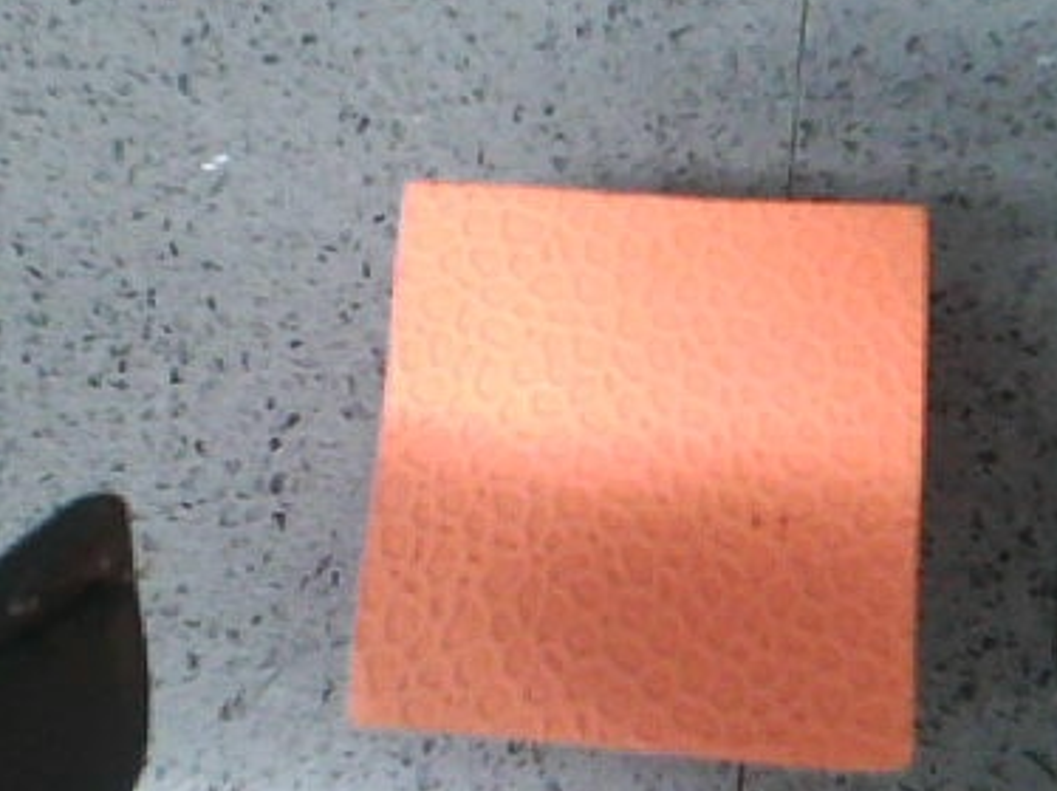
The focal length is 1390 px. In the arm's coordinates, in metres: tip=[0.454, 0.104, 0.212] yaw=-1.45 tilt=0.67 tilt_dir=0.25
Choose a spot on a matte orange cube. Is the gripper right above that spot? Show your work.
Matte orange cube: at (648, 470)
Spot straight below the gripper: (643, 593)
Error right in the picture ≈ 0.002 m
Error up in the picture ≈ 0.013 m
Picture right, in the arm's axes = (cos(yaw), sin(yaw)) = (cos(-1.45), sin(-1.45)) = (0.121, -0.993)
Picture up, in the arm's axes = (-sin(yaw), cos(yaw)) = (0.993, 0.121)
Move = error right × picture right + error up × picture up = 0.002 × (0.121, -0.993) + 0.013 × (0.993, 0.121) = (0.013, 0.000) m
New position = tip + move = (0.454, 0.104) + (0.013, 0.000) = (0.467, 0.104) m
Distance to move = √(0.013² + 0.000²) = 0.013 m
Lined up (within 0.02 m)? 0.013 < 0.02, so yes
